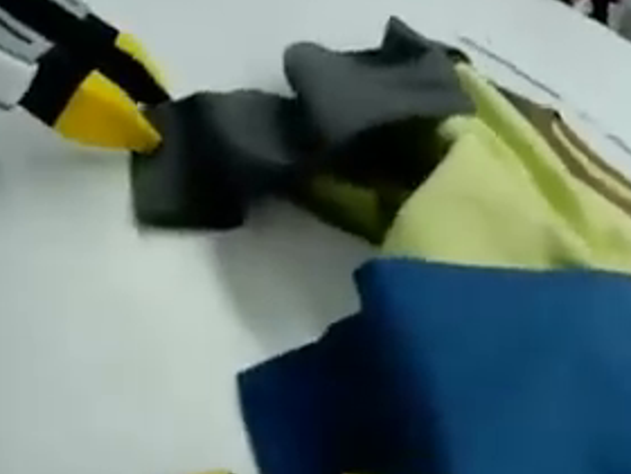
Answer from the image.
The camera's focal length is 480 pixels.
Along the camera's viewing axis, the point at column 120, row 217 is 0.181 m out.
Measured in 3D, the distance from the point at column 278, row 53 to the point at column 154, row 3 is 0.153 m.
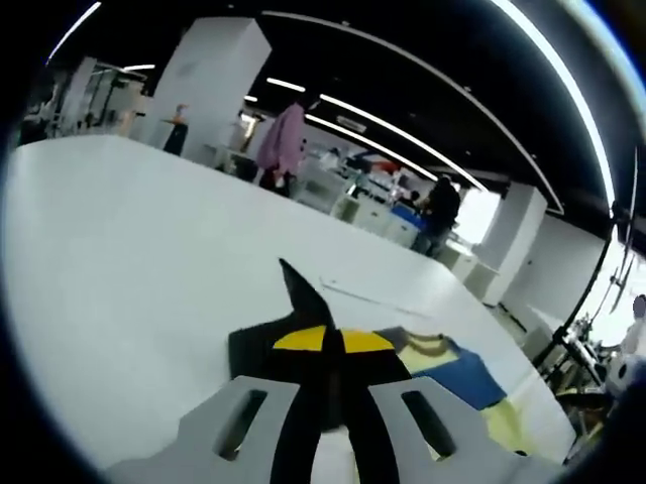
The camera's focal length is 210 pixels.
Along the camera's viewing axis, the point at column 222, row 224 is 0.457 m out.
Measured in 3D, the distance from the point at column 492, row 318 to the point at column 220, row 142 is 2.785 m.
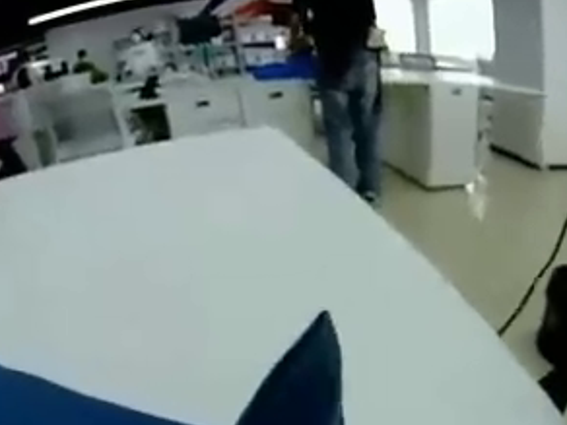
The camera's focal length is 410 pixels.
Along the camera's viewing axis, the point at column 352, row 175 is 2.357 m out.
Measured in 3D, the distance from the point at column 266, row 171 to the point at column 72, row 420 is 0.436 m.
